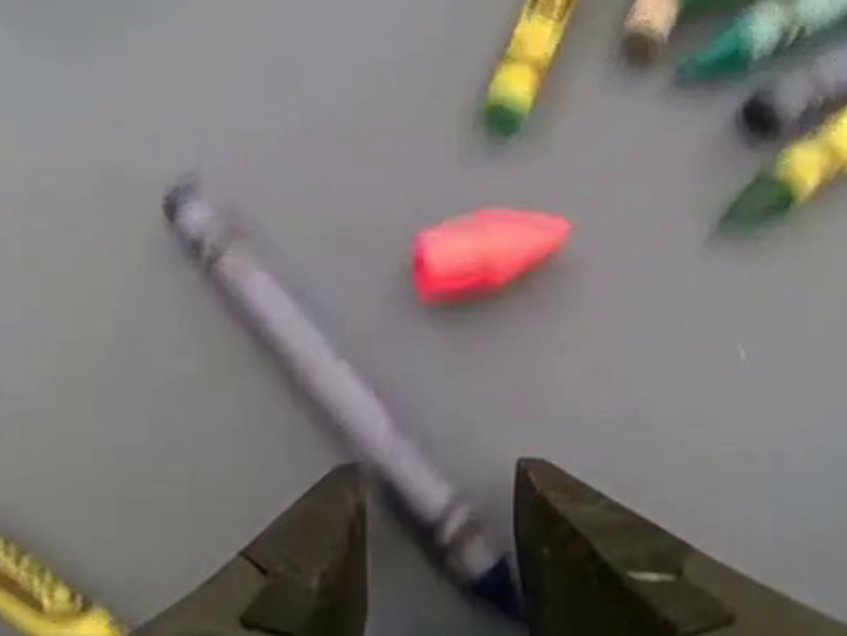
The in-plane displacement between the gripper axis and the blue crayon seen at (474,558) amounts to 0.2 inches to the right and 0.3 inches down.
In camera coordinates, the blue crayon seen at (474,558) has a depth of 4.2 inches.
